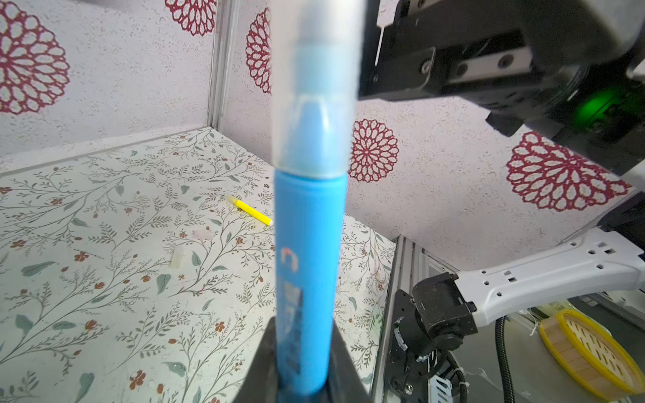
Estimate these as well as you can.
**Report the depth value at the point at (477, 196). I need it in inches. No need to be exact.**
Approx. 22 inches

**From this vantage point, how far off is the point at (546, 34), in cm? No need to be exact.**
Approx. 7 centimetres

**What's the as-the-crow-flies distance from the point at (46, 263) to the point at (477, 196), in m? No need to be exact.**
Approx. 0.84 metres

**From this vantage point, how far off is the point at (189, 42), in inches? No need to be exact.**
Approx. 25 inches

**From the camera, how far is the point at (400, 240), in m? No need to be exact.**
Approx. 0.66 metres

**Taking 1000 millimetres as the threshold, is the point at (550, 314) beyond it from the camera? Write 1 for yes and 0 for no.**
0

